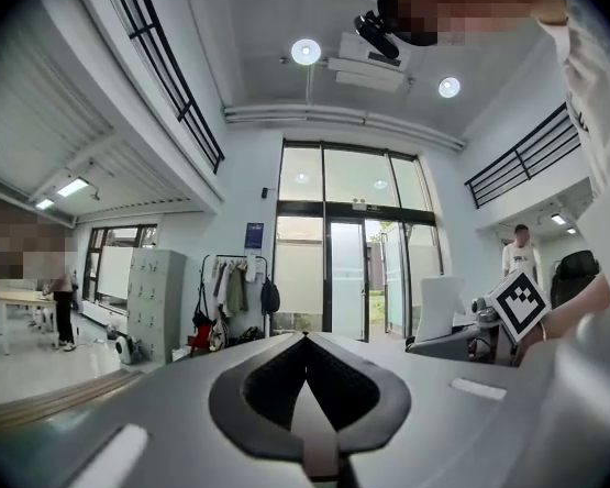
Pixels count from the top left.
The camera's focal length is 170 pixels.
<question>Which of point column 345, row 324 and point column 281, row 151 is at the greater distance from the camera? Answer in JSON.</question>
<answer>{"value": "point column 281, row 151"}</answer>
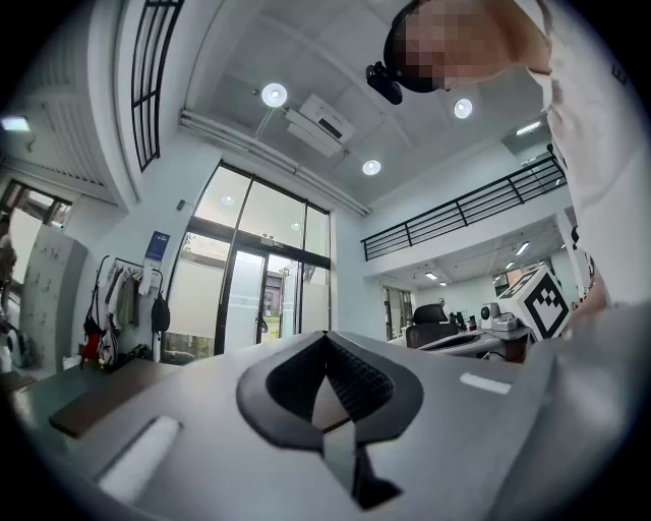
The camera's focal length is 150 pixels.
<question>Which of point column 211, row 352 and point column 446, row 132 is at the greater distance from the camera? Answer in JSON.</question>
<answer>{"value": "point column 446, row 132"}</answer>
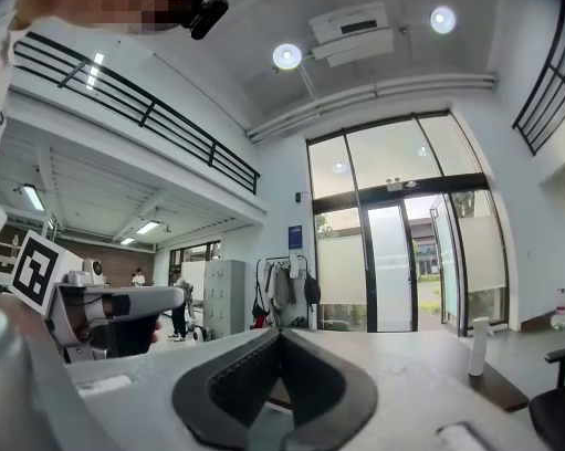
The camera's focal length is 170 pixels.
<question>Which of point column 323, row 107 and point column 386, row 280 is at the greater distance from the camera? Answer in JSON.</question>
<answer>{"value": "point column 323, row 107"}</answer>
